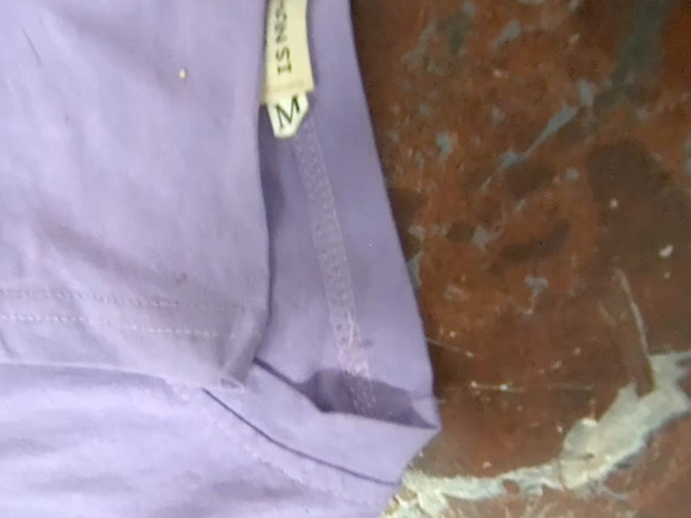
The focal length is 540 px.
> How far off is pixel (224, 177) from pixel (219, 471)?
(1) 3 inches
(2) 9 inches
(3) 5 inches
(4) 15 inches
1
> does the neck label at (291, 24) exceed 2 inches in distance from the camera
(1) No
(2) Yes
2
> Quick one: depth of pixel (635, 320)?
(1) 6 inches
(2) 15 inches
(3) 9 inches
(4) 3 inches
1
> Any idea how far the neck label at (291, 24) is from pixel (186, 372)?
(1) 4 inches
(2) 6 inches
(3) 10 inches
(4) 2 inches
1
